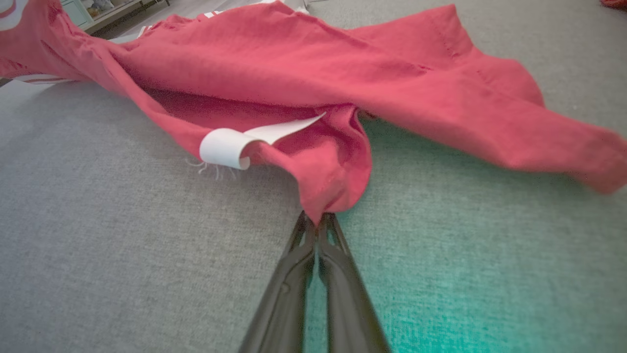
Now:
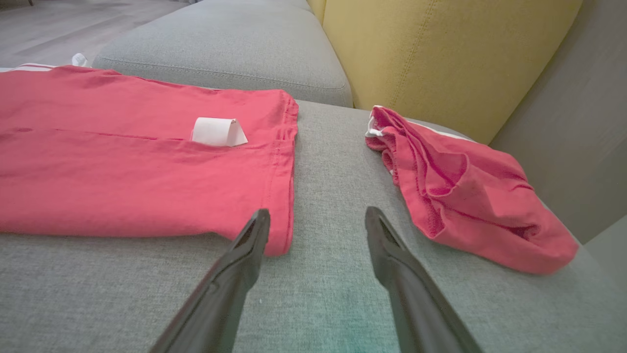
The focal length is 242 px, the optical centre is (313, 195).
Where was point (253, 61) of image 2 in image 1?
out of view
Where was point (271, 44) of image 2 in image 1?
out of view
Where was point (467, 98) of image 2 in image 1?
out of view
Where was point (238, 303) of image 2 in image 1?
on the gripper
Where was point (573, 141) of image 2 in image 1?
out of view
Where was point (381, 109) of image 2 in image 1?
out of view
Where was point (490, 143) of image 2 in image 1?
out of view
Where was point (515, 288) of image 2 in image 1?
out of view
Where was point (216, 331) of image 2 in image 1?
on the gripper
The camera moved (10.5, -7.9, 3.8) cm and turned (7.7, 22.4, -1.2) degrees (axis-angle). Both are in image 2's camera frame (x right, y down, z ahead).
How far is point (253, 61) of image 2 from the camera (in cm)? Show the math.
Match in image 1: out of view, so can't triangulate
Estimated depth ≈ 49.1 cm
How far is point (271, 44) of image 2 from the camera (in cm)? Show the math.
Match in image 1: out of view, so can't triangulate
Estimated depth ≈ 56.8 cm
